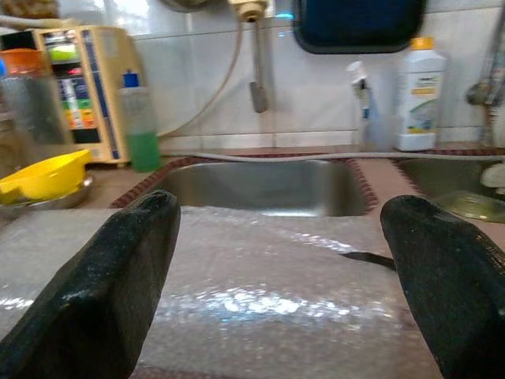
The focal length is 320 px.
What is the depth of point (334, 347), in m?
0.25
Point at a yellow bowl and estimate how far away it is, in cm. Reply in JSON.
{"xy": [57, 177], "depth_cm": 49.6}
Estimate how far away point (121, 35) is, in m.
0.65
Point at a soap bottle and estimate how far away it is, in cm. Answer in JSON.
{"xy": [140, 128], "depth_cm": 62.8}
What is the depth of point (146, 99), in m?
0.62
